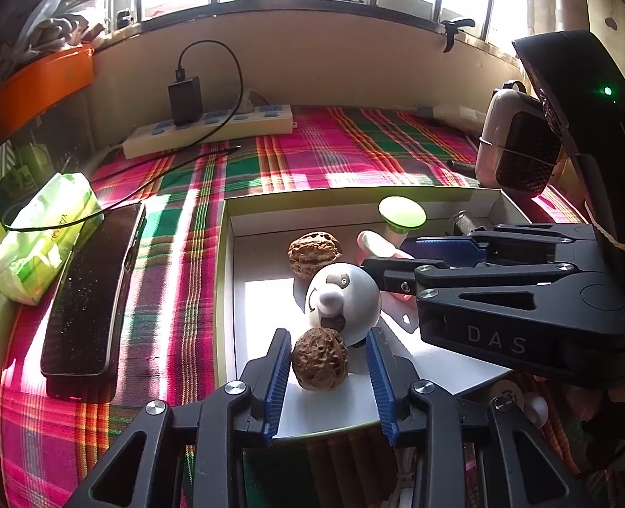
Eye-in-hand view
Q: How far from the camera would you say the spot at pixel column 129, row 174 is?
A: roughly 28.3 cm
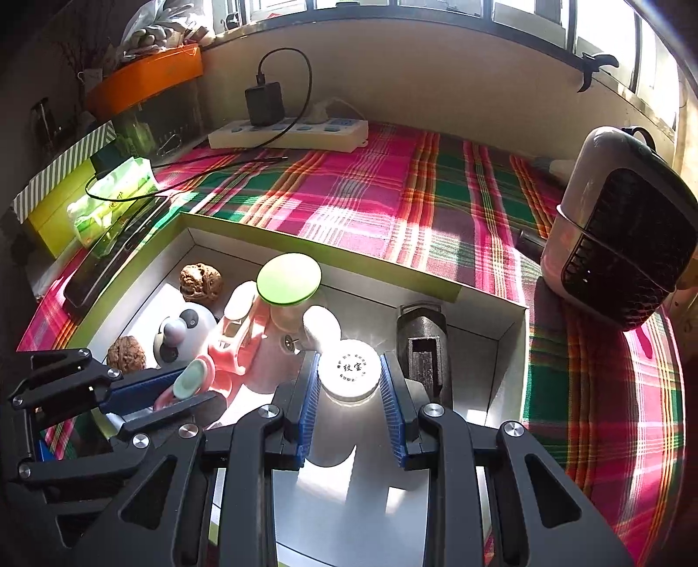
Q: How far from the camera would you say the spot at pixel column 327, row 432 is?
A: roughly 11.5 cm
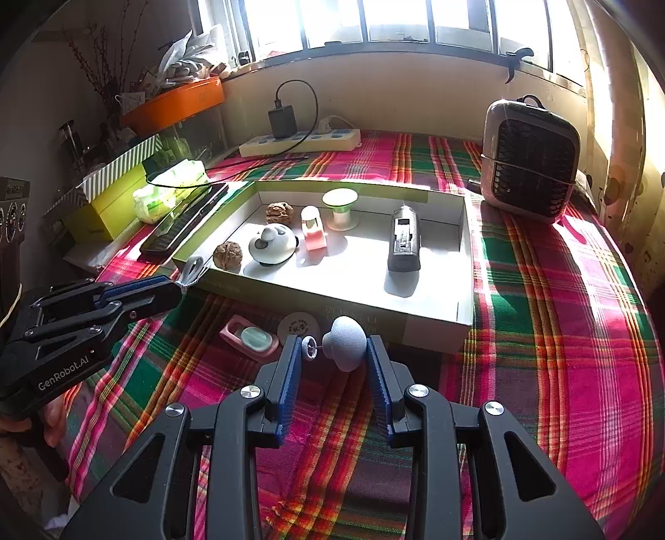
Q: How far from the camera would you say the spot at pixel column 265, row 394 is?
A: roughly 7.8 cm
